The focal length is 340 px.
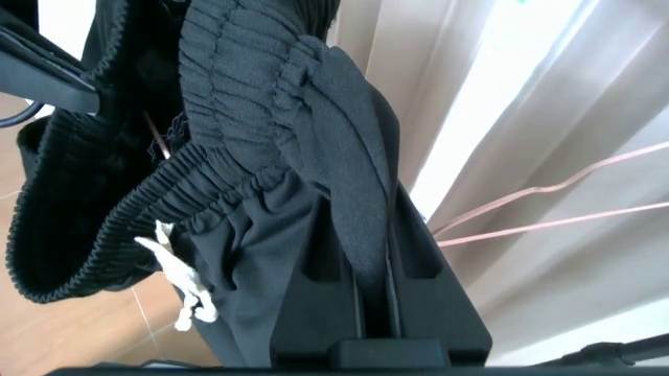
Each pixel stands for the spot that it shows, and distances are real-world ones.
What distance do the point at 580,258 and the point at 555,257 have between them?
1.67 inches

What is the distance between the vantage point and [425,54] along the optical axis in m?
0.729

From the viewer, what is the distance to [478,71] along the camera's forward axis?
0.644m

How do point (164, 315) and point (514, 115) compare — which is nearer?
point (514, 115)

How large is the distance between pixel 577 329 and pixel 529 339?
0.169 meters

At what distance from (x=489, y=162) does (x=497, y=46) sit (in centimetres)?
23.1

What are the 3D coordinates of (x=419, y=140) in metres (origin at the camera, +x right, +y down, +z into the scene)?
(0.223, -0.121, 0.860)

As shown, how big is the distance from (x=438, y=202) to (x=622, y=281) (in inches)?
16.09

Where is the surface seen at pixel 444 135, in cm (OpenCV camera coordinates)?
(26.0, -12.2, 77.6)

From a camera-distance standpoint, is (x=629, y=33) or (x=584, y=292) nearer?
(x=629, y=33)

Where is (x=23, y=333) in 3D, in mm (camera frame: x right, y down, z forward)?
(-937, 444, 1004)

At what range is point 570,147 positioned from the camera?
0.563 metres

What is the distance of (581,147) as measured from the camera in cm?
54.6

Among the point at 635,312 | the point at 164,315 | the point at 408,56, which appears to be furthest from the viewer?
the point at 164,315

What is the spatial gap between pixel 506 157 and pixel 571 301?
0.337 meters

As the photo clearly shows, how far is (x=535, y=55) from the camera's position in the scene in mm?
545

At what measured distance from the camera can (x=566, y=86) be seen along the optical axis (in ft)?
1.735

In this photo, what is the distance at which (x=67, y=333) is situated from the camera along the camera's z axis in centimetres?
102.5

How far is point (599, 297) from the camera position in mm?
634

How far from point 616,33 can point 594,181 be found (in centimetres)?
22.4

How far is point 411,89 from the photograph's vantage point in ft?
2.654

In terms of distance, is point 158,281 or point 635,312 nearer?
point 635,312

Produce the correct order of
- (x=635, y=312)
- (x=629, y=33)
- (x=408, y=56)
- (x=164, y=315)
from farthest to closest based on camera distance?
1. (x=164, y=315)
2. (x=408, y=56)
3. (x=635, y=312)
4. (x=629, y=33)
